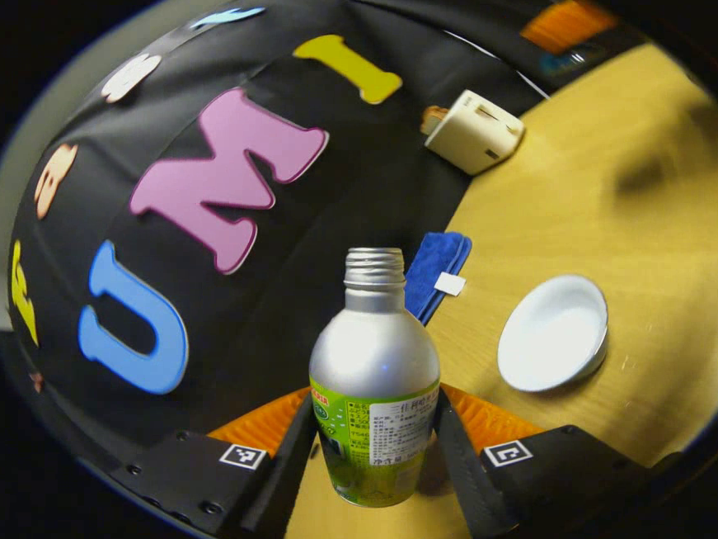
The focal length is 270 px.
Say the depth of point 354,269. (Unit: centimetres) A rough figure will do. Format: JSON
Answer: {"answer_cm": 11}
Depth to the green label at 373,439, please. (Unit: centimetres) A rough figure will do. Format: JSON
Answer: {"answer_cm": 9}
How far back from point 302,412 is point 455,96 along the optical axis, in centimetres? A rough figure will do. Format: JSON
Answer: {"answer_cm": 34}
